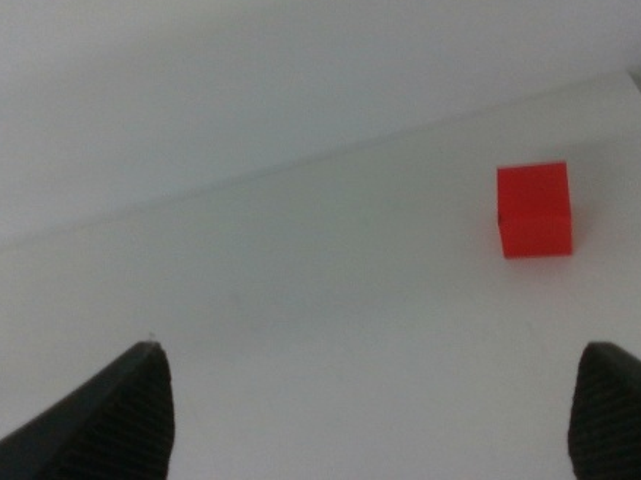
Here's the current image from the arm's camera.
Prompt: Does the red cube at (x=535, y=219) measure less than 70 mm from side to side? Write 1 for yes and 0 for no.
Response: 1

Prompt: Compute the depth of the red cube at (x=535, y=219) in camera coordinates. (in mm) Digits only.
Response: 473

